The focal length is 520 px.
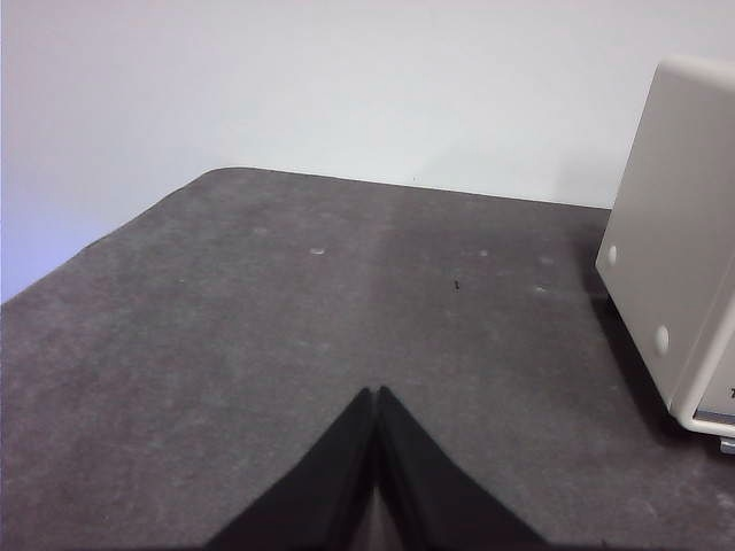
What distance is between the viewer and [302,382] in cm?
34.5

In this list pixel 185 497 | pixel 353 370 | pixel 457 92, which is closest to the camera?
pixel 185 497

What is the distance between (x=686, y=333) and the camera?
0.965 ft

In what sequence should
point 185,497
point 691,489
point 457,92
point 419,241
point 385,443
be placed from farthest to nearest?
point 457,92, point 419,241, point 691,489, point 185,497, point 385,443

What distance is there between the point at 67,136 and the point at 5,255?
0.841 ft

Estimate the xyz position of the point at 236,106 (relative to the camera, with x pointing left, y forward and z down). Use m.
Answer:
(0.186, 0.696, -0.227)

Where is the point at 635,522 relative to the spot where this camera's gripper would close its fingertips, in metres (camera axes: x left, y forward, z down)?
(-0.132, 0.146, 0.097)

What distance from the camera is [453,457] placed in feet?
0.976

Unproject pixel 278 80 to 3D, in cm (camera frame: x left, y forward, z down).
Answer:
(12.6, 67.5, -25.2)

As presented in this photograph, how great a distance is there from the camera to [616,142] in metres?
0.666

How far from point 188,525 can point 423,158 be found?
21.78 inches

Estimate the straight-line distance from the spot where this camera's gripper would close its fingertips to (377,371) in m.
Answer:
0.241

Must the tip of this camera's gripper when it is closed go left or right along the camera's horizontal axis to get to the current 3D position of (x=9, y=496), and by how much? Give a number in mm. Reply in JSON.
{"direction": "left", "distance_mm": 179}

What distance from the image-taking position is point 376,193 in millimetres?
698

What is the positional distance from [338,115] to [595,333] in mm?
432

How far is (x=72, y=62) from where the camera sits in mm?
691

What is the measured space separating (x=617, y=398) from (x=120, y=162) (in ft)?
2.315

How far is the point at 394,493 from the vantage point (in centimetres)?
9.8

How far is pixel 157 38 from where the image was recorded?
0.666 meters

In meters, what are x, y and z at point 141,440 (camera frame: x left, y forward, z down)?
(0.130, 0.291, 0.091)

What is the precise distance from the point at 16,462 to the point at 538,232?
0.531m

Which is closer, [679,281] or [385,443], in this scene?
[385,443]

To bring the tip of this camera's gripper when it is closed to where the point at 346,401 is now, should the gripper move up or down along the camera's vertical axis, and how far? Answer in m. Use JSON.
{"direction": "down", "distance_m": 0.050}

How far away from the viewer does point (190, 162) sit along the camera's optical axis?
0.740 metres

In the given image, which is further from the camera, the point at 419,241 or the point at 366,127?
the point at 366,127

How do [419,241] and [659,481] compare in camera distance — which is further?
[419,241]

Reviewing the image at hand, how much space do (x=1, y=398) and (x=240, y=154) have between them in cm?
48.2
